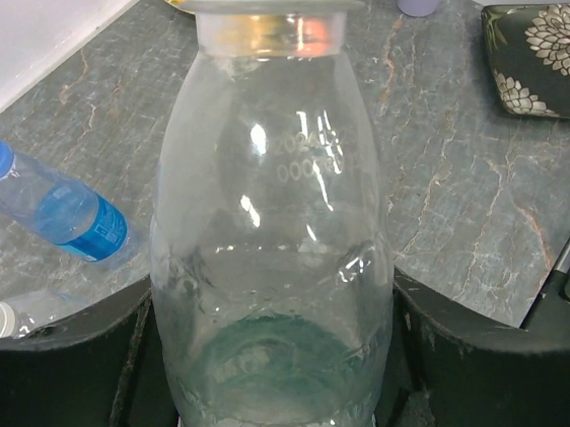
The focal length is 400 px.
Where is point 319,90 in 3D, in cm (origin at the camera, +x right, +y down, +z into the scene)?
(0.7, -2.5, 7.9)

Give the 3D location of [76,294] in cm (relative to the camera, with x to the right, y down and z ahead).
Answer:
(-23.9, 9.3, 45.3)

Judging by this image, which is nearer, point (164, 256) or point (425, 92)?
point (164, 256)

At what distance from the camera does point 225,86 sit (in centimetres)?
7.9

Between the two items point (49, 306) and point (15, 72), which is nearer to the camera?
point (49, 306)

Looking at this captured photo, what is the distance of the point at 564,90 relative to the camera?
0.506m

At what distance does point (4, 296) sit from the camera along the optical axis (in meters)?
0.458

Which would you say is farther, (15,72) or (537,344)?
(15,72)

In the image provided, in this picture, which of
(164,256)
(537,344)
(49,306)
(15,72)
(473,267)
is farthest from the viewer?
(15,72)

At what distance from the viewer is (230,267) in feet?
0.255

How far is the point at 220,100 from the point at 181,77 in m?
0.537

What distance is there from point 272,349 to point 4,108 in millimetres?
663

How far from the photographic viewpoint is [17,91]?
578 mm

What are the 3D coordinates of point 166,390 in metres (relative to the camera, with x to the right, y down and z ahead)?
(-0.031, 0.047, 0.106)

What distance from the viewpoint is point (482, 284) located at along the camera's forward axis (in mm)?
429

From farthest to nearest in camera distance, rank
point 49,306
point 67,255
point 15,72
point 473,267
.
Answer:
point 15,72 > point 67,255 > point 473,267 > point 49,306

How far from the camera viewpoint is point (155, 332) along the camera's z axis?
0.095 m

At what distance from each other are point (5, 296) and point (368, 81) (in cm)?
52.8

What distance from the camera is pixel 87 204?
36.0 centimetres

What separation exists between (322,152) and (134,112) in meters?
0.534

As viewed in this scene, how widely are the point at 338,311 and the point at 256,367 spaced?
0.76 inches

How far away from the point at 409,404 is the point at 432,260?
14.73 inches

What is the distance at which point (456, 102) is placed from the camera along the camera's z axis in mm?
522
